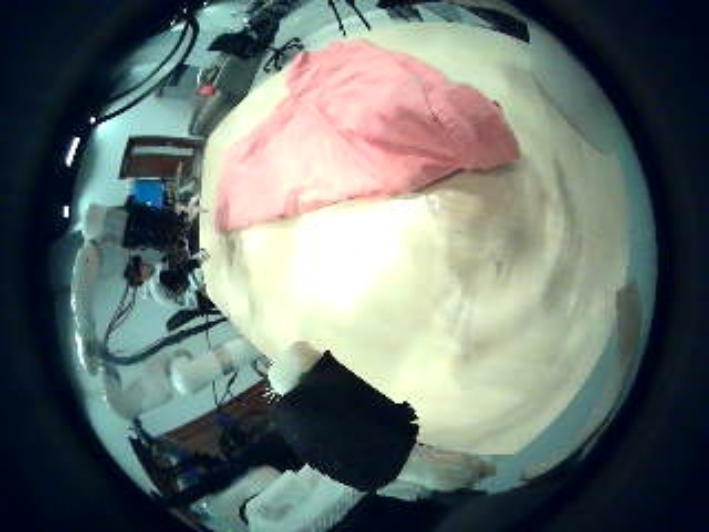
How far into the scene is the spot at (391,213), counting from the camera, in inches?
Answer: About 7.2 in.
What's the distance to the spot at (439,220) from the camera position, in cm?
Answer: Around 15.7 cm.
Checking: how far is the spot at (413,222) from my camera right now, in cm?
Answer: Close to 17.2 cm.
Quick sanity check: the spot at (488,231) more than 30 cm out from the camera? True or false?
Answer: False
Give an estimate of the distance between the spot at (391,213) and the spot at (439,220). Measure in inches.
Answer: Approximately 2.1 in.
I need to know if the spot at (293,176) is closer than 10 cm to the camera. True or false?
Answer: False
